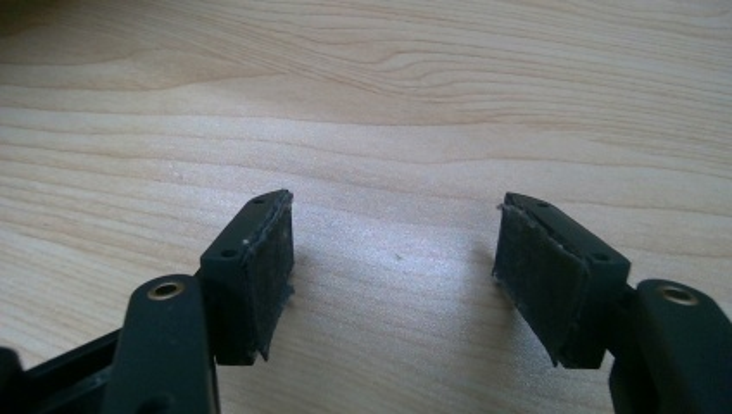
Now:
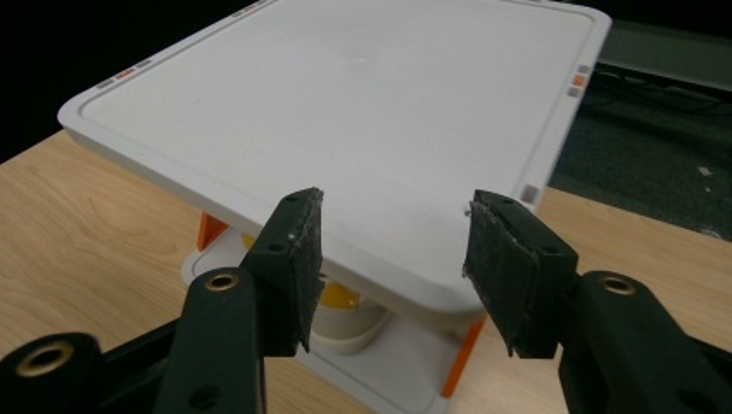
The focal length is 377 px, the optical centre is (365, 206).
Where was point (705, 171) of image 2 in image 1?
out of view
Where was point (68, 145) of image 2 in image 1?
out of view
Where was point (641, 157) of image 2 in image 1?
out of view
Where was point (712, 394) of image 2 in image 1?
on the gripper
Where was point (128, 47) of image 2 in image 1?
out of view
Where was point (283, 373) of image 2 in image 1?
out of view
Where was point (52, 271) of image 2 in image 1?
out of view
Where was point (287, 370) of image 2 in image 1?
out of view
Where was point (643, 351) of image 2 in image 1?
on the gripper
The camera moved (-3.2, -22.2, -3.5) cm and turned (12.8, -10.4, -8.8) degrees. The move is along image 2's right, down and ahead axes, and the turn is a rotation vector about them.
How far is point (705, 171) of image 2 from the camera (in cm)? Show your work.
Same point in image 1: out of view, so can't triangulate
Depth by eye ≈ 120.1 cm
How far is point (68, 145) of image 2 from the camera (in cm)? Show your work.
Same point in image 1: out of view, so can't triangulate
Depth by eye ≈ 46.5 cm
